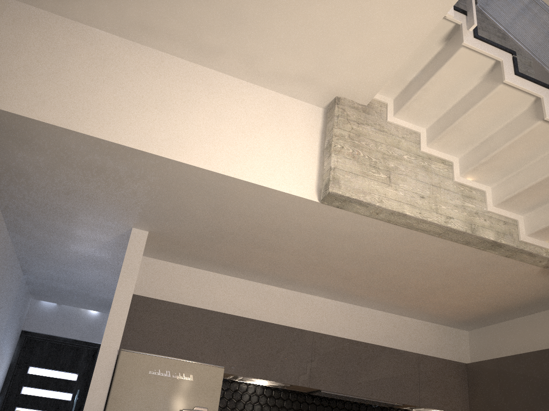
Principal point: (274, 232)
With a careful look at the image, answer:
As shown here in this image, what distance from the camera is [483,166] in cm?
346

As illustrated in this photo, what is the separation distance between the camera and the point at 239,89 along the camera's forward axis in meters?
3.43

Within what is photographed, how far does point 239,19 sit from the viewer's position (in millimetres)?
2988

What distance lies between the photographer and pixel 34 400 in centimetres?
634

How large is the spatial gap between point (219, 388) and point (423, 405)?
222 cm

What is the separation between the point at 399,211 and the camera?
3295mm

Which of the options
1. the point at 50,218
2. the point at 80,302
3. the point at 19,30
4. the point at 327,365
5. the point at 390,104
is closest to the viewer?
the point at 19,30

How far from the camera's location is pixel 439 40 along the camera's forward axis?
3.12 metres

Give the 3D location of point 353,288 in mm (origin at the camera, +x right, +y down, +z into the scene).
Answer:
(794, 573, 4799)

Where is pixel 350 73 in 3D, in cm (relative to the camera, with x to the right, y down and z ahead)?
(53, -110, 329)

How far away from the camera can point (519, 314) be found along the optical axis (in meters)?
4.95

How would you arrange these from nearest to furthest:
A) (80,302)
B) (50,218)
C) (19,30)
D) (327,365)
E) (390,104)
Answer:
(19,30)
(390,104)
(50,218)
(327,365)
(80,302)

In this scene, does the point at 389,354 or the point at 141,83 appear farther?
the point at 389,354

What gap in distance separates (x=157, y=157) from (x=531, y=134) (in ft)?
7.95

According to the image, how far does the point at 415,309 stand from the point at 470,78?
2.77 meters

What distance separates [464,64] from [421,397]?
3.23m

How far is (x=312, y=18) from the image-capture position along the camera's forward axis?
9.58 feet

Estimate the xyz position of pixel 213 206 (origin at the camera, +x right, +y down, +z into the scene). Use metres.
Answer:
(-0.46, -0.19, 3.54)

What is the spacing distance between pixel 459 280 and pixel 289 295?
1.71 meters

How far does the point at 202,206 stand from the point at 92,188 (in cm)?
82

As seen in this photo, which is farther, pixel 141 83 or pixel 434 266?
pixel 434 266

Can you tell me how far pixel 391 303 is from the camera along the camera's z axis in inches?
200

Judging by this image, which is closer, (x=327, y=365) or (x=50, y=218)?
(x=50, y=218)
